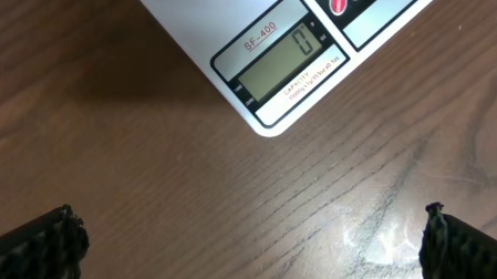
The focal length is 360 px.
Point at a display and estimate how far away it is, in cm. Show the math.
Position in the image: (296, 49)
Edge pixels: (248, 89), (313, 34)
Apparent size = sqrt((313 - 248)**2 + (89 - 34)**2) = 85 px
Actual size ~ 5.1 cm
Distance = focal length * actual size / apparent size = 360 * 5.1 / 85 = 21.6 cm
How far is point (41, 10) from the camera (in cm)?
23.1
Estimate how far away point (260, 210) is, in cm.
23.5
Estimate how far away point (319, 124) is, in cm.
23.6
